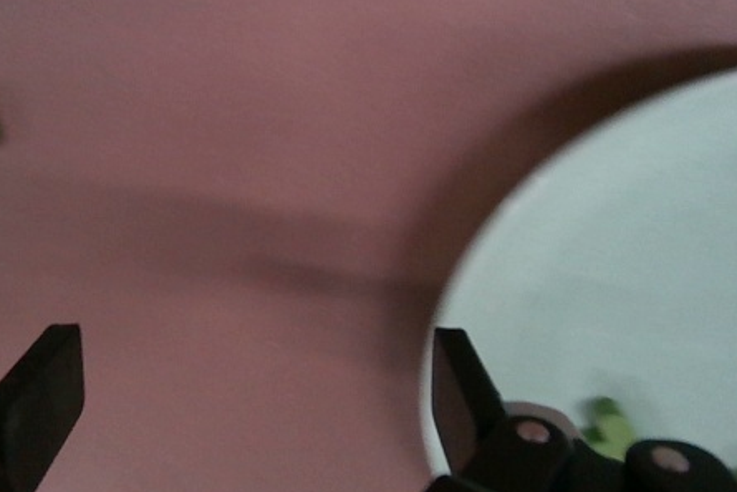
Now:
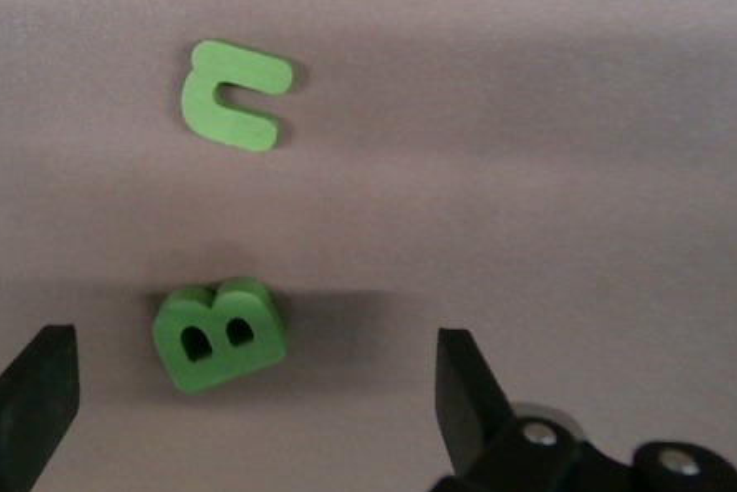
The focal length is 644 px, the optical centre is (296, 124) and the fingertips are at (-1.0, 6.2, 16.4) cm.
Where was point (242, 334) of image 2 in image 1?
out of view
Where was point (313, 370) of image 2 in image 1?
[15, 163]
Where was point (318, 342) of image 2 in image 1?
[18, 139]
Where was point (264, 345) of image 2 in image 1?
out of view
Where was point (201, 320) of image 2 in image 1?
out of view
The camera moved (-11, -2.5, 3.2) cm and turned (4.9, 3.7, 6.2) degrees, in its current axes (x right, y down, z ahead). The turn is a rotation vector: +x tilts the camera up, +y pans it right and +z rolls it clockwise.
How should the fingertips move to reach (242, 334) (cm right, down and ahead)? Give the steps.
Match in image 1: out of view, so can't triangulate
Depth by eye ≈ 16.8 cm
Right of the camera = (x - centre x) × depth / focal length = (242 - 296) × 16.8 / 644 = -1.4 cm
Down from the camera = (y - centre y) × depth / focal length = (334 - 124) × 16.8 / 644 = 5.5 cm
From the fingertips = (right, down, depth) - fingertips = (-1.4, 5.5, 16.8) - (-1.0, 6.2, 16.4) = (-0.4, -0.7, 0.4) cm
Between the fingers? yes
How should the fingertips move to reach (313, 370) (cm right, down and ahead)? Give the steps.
Match in image 1: (15, 163)
Lens distortion: small
Without the rotation = (15, 163) rotated by (-4.9, -3.7, -6.2) degrees = (-30, 255)
Parallax in x = -30 - 313 = -343 px
Pixels from centre = -30 - 296 = -326 px
Depth = (focal length × move right - pixels from centre × move ahead) / parallax = (644 × (-11) - (-326) × 3.2) / (-343) = (-7084 - (-1043.2)) / (-343) = -6040.8 / (-343) = 17.6 cm
Right of the camera = (x - centre x) × depth / focal length = (313 - 296) × 17.6 / 644 = 0.5 cm
Down from the camera = (y - centre y) × depth / focal length = (370 - 124) × 17.6 / 644 = 6.7 cm
From the fingertips = (right, down, depth) - fingertips = (0.5, 6.7, 17.6) - (-1.0, 6.2, 16.4) = (1.5, 0.5, 1.2) cm
Between the fingers? maybe
